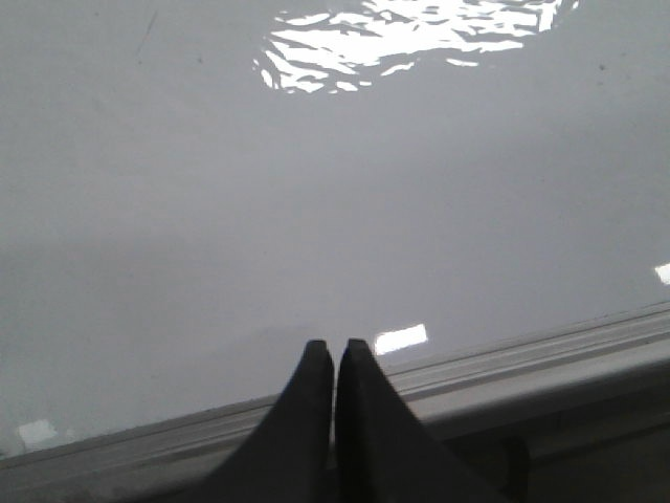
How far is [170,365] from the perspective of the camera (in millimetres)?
158

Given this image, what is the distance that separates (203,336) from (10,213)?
6.8 cm

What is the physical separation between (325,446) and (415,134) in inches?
5.08

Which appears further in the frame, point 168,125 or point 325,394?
point 168,125

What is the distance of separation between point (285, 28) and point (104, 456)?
0.481 feet

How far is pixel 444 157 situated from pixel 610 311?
0.08 meters

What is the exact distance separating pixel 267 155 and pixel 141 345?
7.1 cm

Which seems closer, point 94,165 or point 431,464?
point 431,464

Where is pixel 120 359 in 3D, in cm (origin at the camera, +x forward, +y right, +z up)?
(15.7, -6.5, -3.9)

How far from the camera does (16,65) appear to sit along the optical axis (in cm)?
16.3

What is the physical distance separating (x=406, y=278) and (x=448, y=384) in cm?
3.5

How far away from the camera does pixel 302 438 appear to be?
74 mm

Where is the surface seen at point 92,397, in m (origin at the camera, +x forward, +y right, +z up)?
(0.156, -0.073, -0.050)

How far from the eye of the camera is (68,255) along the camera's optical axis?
0.520 feet

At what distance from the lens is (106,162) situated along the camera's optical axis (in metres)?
0.16

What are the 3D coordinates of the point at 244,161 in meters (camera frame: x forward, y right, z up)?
(0.169, -0.030, 0.023)

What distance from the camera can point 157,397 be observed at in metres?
0.16

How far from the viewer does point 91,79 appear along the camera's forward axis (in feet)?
0.54

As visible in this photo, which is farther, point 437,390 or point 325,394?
point 437,390

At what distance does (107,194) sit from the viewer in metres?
0.16

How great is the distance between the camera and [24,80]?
162 mm
